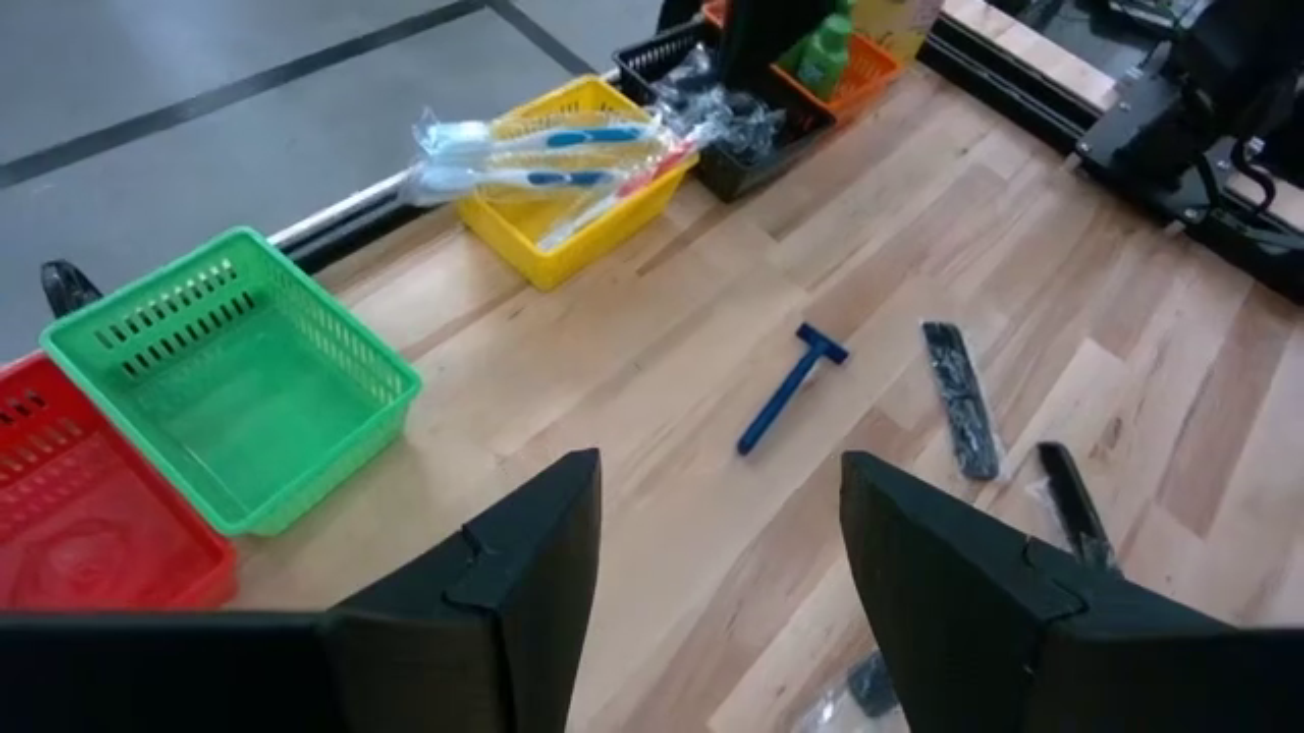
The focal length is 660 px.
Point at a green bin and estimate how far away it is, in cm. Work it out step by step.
Location: (229, 365)
Opposite edges: (147, 277), (343, 478)
Apparent size = √((343 - 147)² + (478 - 277)²) = 281 px
Real size ≈ 15.2 cm
Distance from the camera = focal length × real size / apparent size = 660 × 15.2 / 281 = 35.7 cm
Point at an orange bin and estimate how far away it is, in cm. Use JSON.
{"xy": [871, 72], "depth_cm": 59.1}
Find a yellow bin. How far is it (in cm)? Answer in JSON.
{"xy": [614, 227], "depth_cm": 45.6}
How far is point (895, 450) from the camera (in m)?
0.437
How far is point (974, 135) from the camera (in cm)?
64.2
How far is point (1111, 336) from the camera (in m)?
0.528
